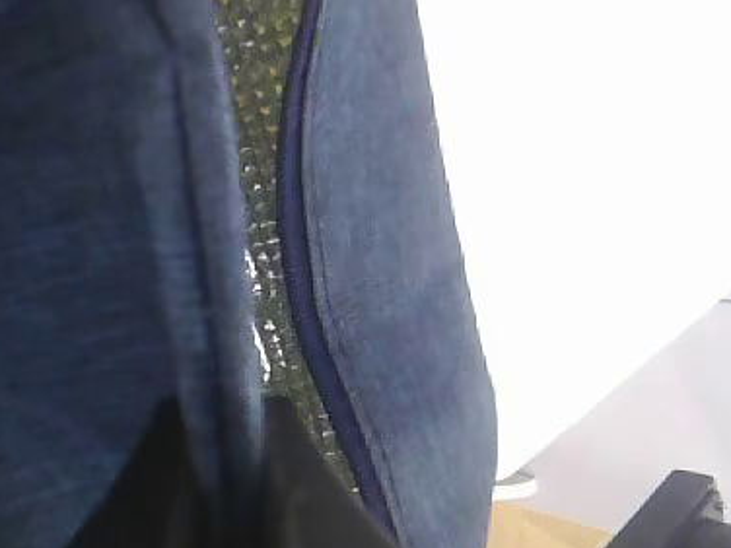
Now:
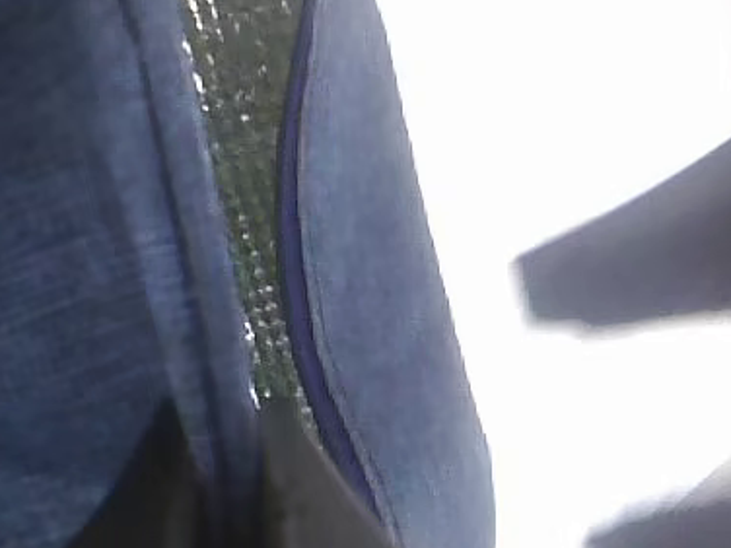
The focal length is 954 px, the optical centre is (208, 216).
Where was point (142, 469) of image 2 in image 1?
on the gripper
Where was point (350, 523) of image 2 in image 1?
on the gripper
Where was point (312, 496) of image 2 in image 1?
on the gripper
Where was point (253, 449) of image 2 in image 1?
on the gripper
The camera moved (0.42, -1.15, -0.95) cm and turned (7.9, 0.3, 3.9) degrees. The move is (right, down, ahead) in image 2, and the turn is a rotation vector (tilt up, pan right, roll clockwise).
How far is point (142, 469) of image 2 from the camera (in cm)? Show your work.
In image 1: it moves with the camera, so can't triangulate
Depth by eye ≈ 9.7 cm
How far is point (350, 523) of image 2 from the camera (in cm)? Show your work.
In image 1: it moves with the camera, so can't triangulate
Depth by eye ≈ 8.7 cm
